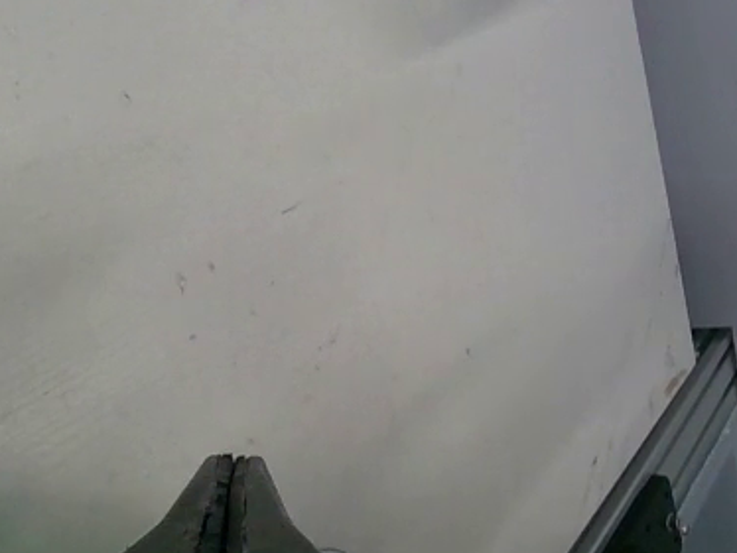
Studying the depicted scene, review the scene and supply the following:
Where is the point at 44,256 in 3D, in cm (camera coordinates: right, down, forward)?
(-10.0, -0.6, 22.9)

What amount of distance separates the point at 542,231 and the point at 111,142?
29.4 cm

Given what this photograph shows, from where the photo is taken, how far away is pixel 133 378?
250 millimetres

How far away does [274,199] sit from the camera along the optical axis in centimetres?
30.7

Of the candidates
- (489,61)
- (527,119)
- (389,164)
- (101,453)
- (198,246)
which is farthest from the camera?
(527,119)

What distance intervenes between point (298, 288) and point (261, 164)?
0.052 metres

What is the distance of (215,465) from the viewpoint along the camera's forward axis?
0.434 feet

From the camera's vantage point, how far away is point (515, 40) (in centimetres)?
46.2

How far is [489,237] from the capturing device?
1.409ft

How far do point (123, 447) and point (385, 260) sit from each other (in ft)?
0.516

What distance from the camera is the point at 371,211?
1.157 feet

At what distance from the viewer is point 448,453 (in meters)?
0.389

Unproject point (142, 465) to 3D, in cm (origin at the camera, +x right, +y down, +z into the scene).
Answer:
(-7.7, 6.4, 25.1)

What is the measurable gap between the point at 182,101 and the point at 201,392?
0.105 meters

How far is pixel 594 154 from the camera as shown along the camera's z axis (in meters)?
0.536

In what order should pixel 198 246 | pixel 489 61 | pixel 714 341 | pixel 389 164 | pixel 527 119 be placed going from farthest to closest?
pixel 714 341 > pixel 527 119 > pixel 489 61 > pixel 389 164 > pixel 198 246

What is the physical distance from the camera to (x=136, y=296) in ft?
0.832

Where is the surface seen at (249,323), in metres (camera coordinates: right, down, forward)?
(-0.046, 0.018, 0.292)

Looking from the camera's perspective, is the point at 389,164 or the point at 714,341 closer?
the point at 389,164

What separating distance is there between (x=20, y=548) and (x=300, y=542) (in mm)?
160

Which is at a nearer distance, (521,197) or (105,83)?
(105,83)

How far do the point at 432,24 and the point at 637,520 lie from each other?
358 mm

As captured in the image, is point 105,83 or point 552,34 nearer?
point 105,83
